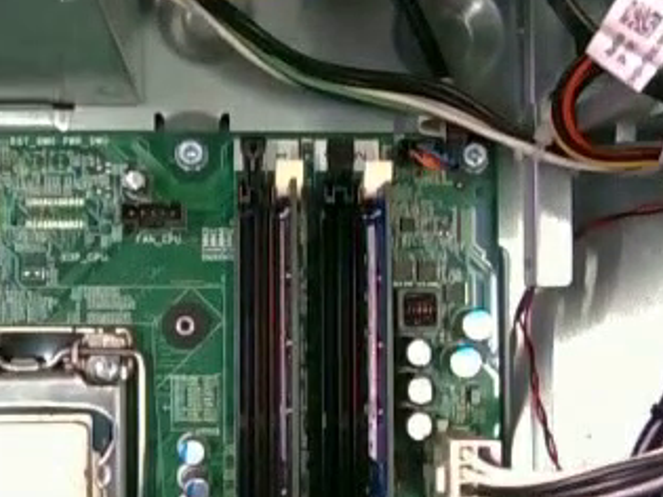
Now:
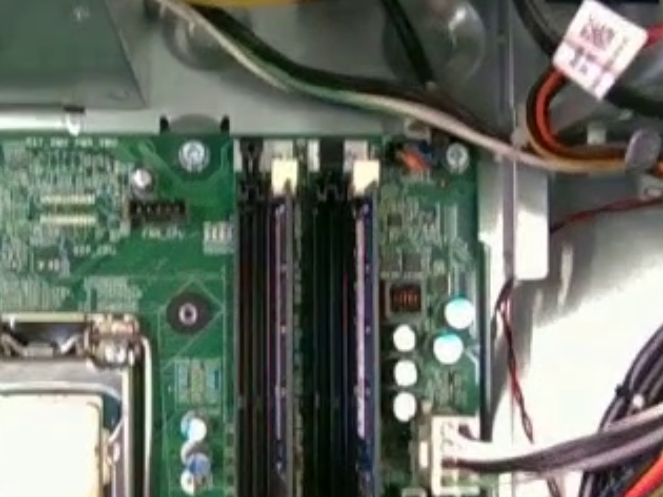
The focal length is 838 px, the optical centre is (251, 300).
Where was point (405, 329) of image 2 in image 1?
[419, 343]
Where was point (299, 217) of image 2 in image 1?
[305, 222]
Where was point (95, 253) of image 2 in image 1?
[85, 260]
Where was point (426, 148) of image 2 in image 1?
[441, 147]
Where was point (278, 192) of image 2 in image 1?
[283, 194]
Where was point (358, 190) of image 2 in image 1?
[369, 192]
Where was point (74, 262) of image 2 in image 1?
[62, 270]
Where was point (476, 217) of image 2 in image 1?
[495, 222]
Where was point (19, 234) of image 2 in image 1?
[3, 240]
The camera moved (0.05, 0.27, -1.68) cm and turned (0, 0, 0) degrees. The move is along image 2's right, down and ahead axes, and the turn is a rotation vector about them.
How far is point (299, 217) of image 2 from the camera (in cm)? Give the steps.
Match in image 1: (305, 222)
Lens distortion: small
With the camera's turn undone = (305, 222) rotated by (0, 0, 0) degrees = (305, 222)
Parallax in x = 305 − 299 = 6 px, too small to triangulate
Depth by eye ≈ 22.5 cm
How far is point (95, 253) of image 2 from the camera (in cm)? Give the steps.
Match in image 1: (85, 260)
Lens distortion: small
With the camera's turn undone = (85, 260) rotated by (0, 0, 0) degrees = (85, 260)
Parallax in x = 85 − 95 = -10 px
Pixels from centre = 85 − 251 = -166 px
Depth = (focal length × move right − pixels from centre × move ahead) / parallax = (838 × 0.05 − (-166) × (-1.68)) / (-10) = (41.9 − 278.88) / (-10) = -236.98 / (-10) = 23.7 cm
